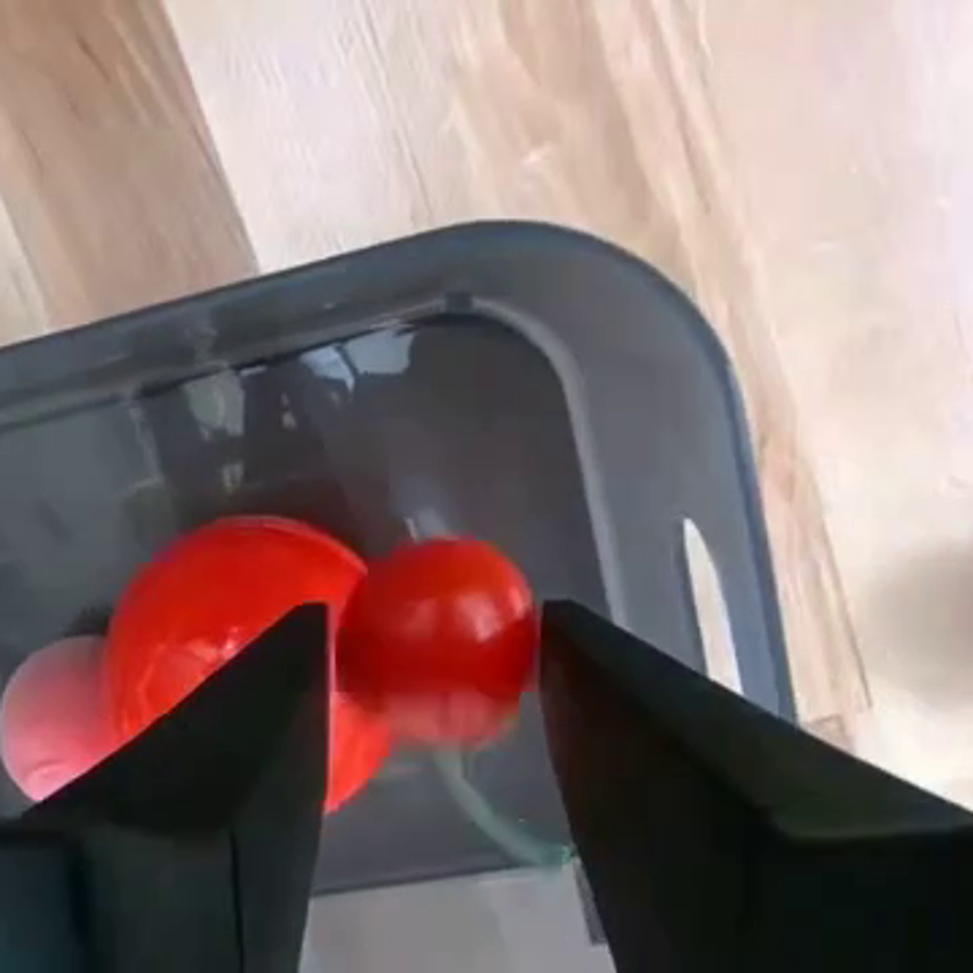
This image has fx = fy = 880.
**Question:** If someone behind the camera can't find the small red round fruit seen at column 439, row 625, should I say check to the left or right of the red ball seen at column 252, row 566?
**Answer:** right

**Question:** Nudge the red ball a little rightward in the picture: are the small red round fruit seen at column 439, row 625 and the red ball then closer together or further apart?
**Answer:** closer together

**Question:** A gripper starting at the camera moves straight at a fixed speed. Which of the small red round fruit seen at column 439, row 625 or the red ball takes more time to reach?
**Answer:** the red ball

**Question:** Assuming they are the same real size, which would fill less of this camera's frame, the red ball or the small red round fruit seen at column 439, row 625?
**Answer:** the red ball

